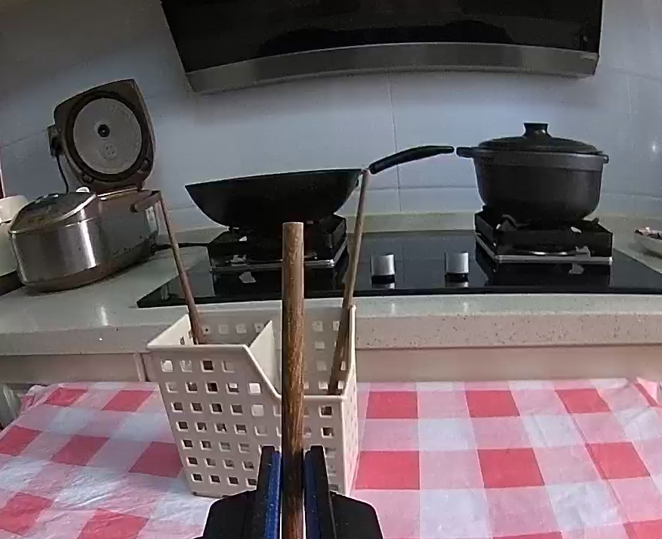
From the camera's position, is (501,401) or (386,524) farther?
(501,401)

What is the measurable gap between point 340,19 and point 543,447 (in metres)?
0.835

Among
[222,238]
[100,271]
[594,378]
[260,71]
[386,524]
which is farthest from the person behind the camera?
[260,71]

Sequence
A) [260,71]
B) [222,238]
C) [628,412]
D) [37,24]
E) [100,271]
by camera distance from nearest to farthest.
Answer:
1. [628,412]
2. [222,238]
3. [100,271]
4. [260,71]
5. [37,24]

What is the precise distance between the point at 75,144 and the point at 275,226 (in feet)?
2.152

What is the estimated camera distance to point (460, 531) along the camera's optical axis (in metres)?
0.302

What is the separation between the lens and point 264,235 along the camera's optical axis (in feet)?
2.541

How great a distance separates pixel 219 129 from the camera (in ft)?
3.546

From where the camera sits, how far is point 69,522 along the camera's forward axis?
0.319 meters

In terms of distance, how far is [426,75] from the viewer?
99.4 cm

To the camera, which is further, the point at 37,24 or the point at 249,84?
the point at 37,24

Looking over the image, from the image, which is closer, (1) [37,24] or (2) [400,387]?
(2) [400,387]

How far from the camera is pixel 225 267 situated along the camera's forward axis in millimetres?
759

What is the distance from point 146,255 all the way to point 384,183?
0.561 metres

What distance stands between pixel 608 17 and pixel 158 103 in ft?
3.780

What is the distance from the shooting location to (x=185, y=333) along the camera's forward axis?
385 millimetres

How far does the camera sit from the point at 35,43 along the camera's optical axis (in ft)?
3.491

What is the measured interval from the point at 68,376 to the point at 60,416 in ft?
0.368

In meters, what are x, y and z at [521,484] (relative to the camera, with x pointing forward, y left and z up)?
(0.345, -0.168, -0.176)

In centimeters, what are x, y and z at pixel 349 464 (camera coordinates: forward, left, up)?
(34.9, -1.7, -15.4)

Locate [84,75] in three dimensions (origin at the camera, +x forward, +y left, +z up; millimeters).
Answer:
(1079, 650, 562)

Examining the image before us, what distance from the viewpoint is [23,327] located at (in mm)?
607

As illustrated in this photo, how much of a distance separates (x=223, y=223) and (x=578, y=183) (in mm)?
583
